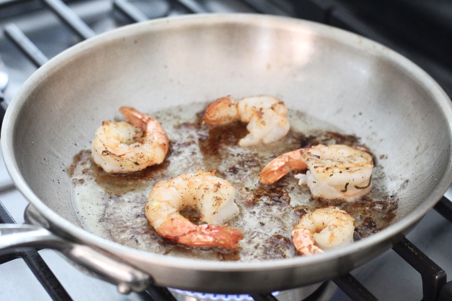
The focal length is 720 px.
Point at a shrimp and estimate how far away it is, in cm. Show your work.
Position in the image: (326, 170)
Edges: (265, 166), (371, 174)
Size in the image = sqrt((371 - 265)^2 + (174 - 166)^2) = 106 px
True size: about 6.0 cm
Distance = focal length * true size / size in the image = 720 * 6.0 / 106 = 40.8 cm
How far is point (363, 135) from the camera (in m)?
0.46
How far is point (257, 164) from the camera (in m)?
0.44
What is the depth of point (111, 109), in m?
0.47
